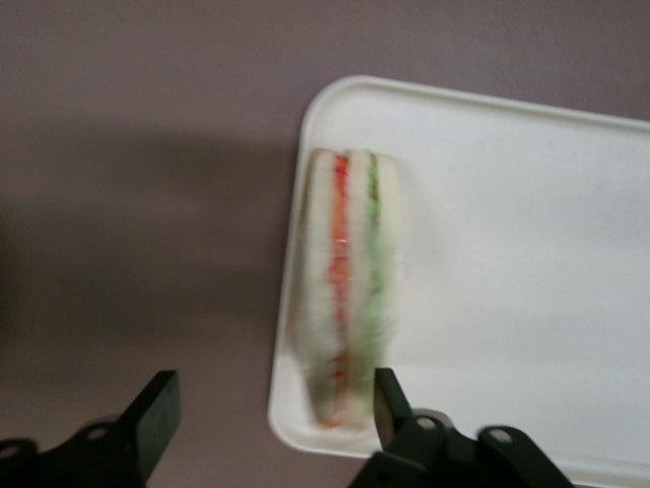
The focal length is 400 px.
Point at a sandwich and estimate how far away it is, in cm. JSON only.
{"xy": [344, 295], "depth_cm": 17.6}
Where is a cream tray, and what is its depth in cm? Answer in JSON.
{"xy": [508, 253], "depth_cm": 26.2}
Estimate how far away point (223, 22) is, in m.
0.22
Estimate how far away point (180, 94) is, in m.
0.23
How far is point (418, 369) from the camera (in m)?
0.29
